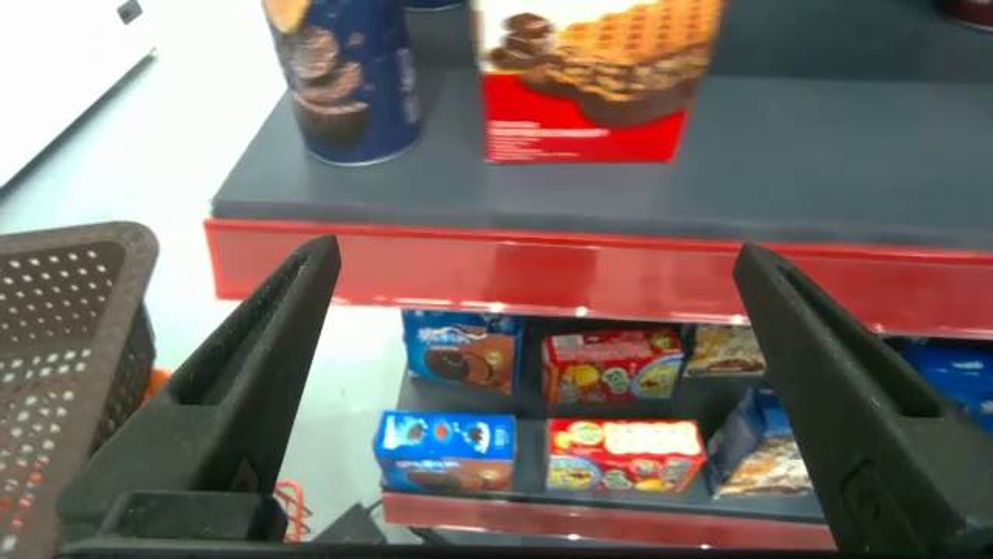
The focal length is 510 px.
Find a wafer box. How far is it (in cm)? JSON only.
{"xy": [591, 64], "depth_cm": 21.8}
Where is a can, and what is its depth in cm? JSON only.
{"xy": [339, 38], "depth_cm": 21.3}
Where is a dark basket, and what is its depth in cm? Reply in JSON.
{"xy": [50, 396], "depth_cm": 32.9}
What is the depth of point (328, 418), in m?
1.20
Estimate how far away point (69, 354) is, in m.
0.35
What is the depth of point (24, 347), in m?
0.34
